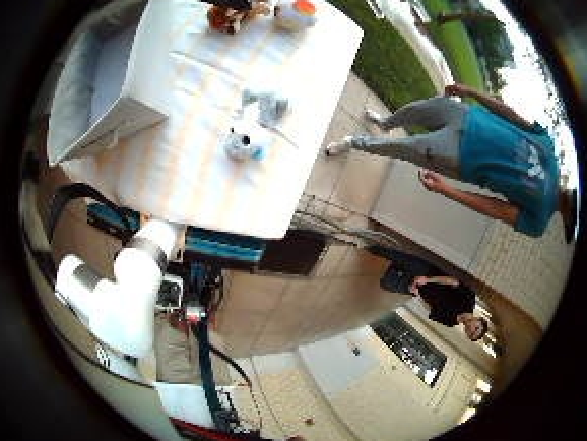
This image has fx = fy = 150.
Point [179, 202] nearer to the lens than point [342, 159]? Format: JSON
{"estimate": true}
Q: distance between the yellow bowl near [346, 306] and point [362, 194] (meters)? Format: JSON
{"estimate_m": null}
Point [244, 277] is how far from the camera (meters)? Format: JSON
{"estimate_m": 1.385}
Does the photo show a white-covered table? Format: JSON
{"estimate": true}
